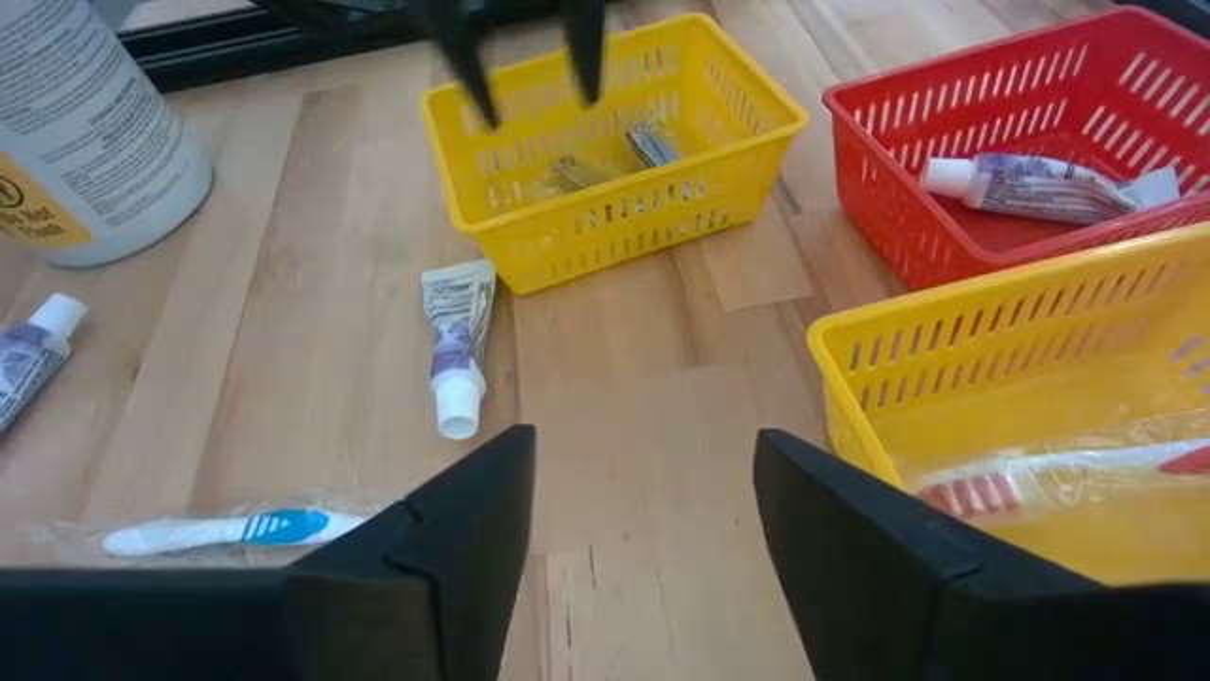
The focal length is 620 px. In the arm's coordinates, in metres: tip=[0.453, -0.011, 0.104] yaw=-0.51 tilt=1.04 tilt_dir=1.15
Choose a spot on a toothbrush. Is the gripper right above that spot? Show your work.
Toothbrush: pixel (288, 526)
Going straight down, the gripper lands at: (679, 620)
Gap right in the image ≈ -0.140 m
Gap up in the image ≈ 0.033 m
Image right, in the arm's axes = (cos(yaw), sin(yaw)) = (cos(-0.51), sin(-0.51)) = (0.873, -0.488)
Image up, in the arm's axes = (-sin(yaw), cos(yaw)) = (0.488, 0.873)
Move = gap right × image right + gap up × image up = -0.140 × (0.873, -0.488) + 0.033 × (0.488, 0.873) = (-0.106, 0.097) m
Target = tip + move = (0.453, -0.011) + (-0.106, 0.097) = (0.347, 0.086) m
Length of the move = √((-0.106)² + 0.097²) = 0.144 m
Lined up (within 0.02 m)? 0.144 ≥ 0.02, so no
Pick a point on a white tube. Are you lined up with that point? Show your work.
White tube: pixel (34, 349)
Going straight down, the gripper lands at: (679, 620)
Gap right in the image ≈ -0.292 m
Gap up in the image ≈ 0.122 m
Image right, in the arm's axes = (cos(yaw), sin(yaw)) = (cos(-0.51), sin(-0.51)) = (0.873, -0.488)
Image up, in the arm's axes = (-sin(yaw), cos(yaw)) = (0.488, 0.873)
Move = gap right × image right + gap up × image up = -0.292 × (0.873, -0.488) + 0.122 × (0.488, 0.873) = (-0.195, 0.249) m
Target = tip + move = (0.453, -0.011) + (-0.195, 0.249) = (0.258, 0.238) m
Length of the move = √((-0.195)² + 0.249²) = 0.316 m
Lined up (within 0.02 m)? 0.316 ≥ 0.02, so no
